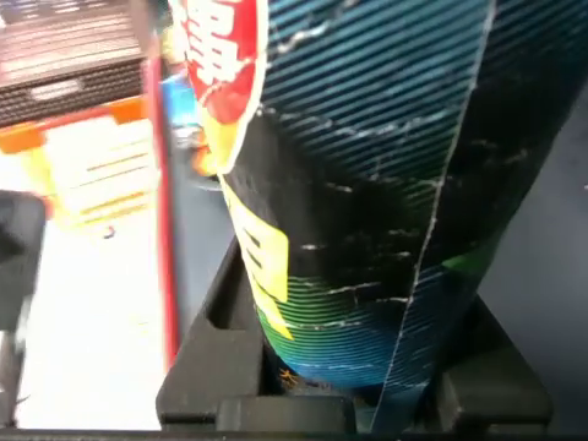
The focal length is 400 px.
Given the surface at x=572, y=401 and the surface at x=528, y=271, the farther one from the lens is the surface at x=528, y=271.
The estimated depth of the surface at x=246, y=371 from the camera is 0.07 meters.
Between the surface at x=132, y=52 and the surface at x=517, y=263, the object deeper in the scene is the surface at x=132, y=52.
The surface at x=534, y=216 has a depth from the camera of 0.30 meters.
The distance between the lens and the surface at x=565, y=352 is 0.23 meters.
A string stretched from the surface at x=528, y=271 to the surface at x=132, y=52 would measure 0.90 meters.
